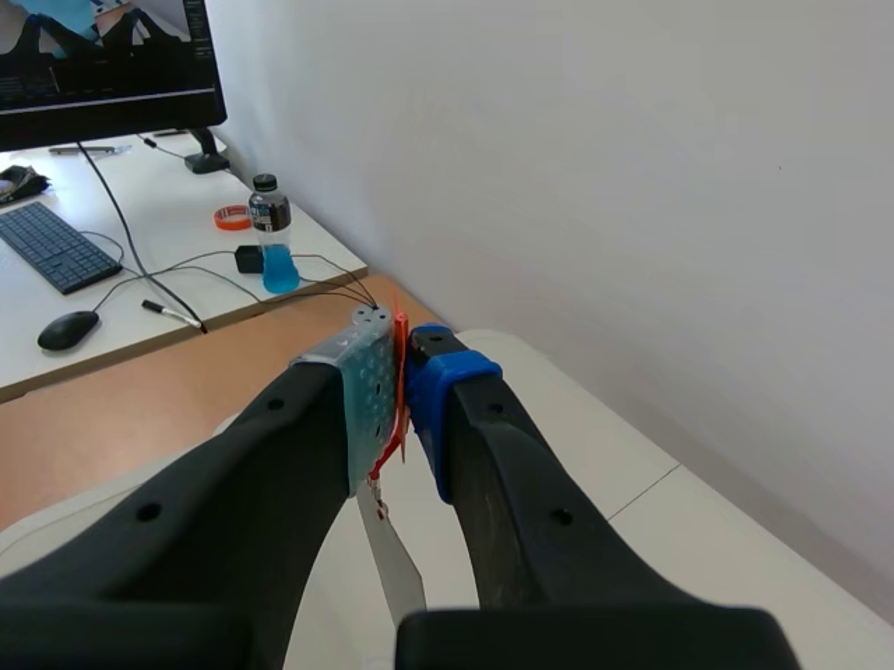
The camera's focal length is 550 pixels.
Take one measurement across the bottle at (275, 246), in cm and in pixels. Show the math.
Actual size ≈ 22.6 cm
Opposite edges: (264, 175), (283, 292)
Apparent size = √((283 − 264)² + (292 − 175)²) = 119 px
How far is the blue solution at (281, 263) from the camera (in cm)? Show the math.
Actual size ≈ 9.4 cm
Opposite edges: (281, 244), (281, 293)
Apparent size = 293 − 244 = 49 px
Depth = focal length × actual size ÷ apparent size = 550 × 9.4 ÷ 49 = 105.5 cm
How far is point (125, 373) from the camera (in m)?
0.87
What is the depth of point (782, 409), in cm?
55.6
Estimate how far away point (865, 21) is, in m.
0.40
